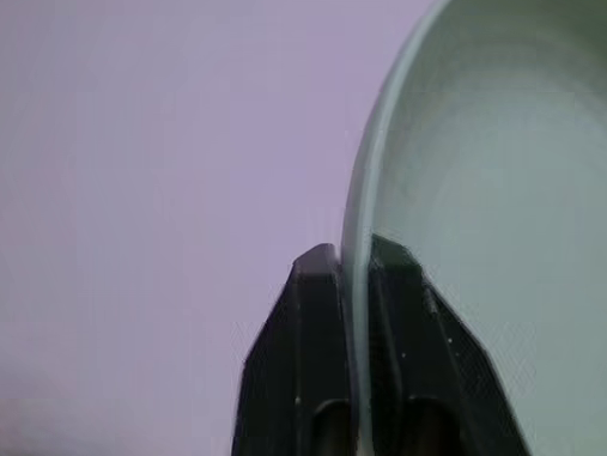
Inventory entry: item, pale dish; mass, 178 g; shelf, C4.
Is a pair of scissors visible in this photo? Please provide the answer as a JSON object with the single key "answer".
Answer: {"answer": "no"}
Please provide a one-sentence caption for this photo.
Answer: A dark gripper holds the rim of a pale, curved dish against a lilac background.
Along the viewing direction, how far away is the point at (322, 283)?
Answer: 74 mm
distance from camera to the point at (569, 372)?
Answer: 141 mm
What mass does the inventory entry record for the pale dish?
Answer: 178 g
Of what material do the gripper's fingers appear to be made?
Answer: Apparently plastic or rubber
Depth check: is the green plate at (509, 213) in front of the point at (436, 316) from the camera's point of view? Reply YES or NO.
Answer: NO
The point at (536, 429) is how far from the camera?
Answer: 135 mm
